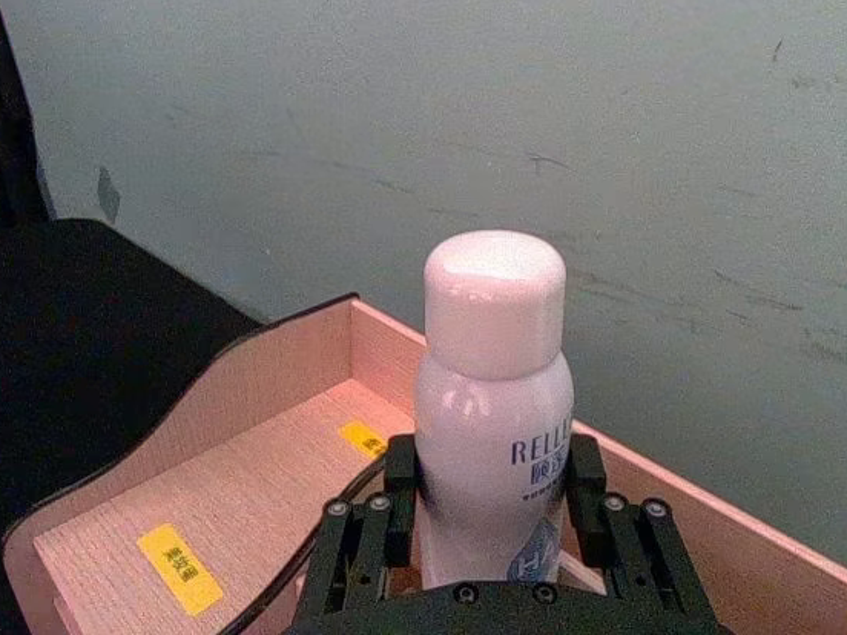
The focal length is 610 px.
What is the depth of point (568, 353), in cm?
36.3
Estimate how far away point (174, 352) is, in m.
0.531
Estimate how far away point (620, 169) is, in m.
0.304
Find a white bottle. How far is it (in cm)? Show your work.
Pixel: (493, 382)
Edges: (416, 409), (571, 409)
Size in the image = 571 - 416 = 155 px
Actual size ~ 3.6 cm
Depth = focal length * actual size / size in the image = 610 * 3.6 / 155 = 14.2 cm
